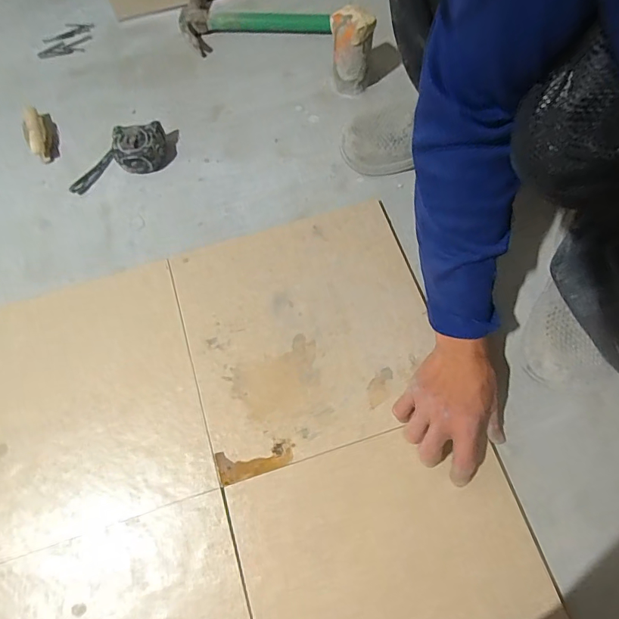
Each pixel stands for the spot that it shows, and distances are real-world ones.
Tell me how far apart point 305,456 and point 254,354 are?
0.133 metres

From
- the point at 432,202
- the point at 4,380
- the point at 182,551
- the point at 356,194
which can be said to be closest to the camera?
the point at 432,202

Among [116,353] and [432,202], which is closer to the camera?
[432,202]

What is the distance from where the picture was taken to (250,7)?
737 mm

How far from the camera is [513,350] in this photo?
0.523m

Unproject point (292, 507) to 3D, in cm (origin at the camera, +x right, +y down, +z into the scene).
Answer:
(-1.9, 21.5, 46.0)

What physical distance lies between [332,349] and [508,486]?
0.246 metres

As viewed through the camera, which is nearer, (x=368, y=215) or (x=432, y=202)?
(x=432, y=202)

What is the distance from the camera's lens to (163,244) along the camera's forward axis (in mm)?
592

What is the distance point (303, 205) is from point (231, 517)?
410 millimetres

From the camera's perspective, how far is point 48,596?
0.436 metres

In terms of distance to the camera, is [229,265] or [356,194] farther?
[356,194]

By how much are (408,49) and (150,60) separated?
463 mm

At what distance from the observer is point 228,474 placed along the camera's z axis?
1.553ft

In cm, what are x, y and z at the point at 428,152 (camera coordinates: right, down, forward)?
(9.8, -12.8, 34.7)

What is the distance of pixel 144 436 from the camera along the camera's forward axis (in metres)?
0.490

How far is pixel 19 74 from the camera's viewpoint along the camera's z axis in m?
0.699

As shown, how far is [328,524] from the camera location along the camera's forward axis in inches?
17.95

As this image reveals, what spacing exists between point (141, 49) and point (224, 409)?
614 millimetres

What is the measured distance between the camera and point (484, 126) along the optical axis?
32.1 centimetres

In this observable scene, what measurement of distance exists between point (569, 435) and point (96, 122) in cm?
79.0

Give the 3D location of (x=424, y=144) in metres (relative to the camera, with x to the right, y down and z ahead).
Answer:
(0.094, -0.134, 0.344)

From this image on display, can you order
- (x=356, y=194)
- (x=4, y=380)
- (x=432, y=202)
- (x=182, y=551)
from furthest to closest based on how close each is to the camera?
(x=356, y=194), (x=4, y=380), (x=182, y=551), (x=432, y=202)
